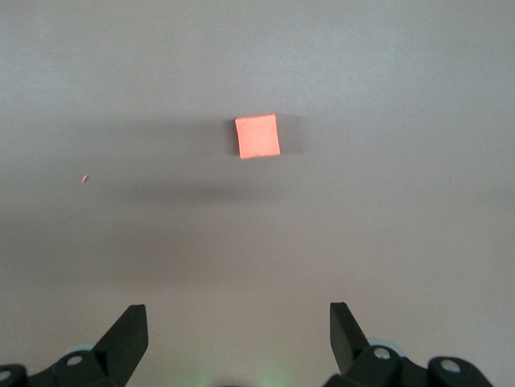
The orange block at [258, 139] relative to the end effector axis, up/down, as seen from the wrist camera in cm? Use signs: + is up. 10.8
In the approach direction, what's the distance between the fingertips and the orange block at [258, 139] in cm? 33.1
Left/right offset of the orange block at [258, 139] with respect to the end effector in cm? Use signs: + is left. -1.3
